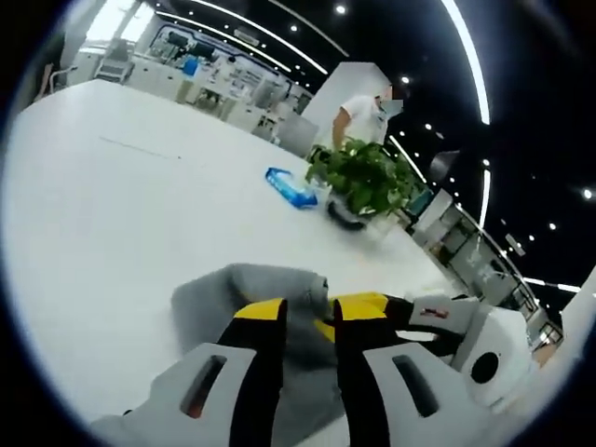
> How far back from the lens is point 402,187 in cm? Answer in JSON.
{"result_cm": 61.4}
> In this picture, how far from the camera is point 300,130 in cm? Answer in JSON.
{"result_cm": 245.7}
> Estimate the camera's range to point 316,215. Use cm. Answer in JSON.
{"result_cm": 62.4}
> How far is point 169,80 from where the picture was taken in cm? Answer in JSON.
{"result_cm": 151.7}
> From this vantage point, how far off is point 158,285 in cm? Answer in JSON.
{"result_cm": 16.8}
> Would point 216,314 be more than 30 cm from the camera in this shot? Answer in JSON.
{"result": false}
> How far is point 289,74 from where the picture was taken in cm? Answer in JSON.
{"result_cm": 467.5}
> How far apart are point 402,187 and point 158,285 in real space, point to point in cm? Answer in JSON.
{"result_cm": 69.1}
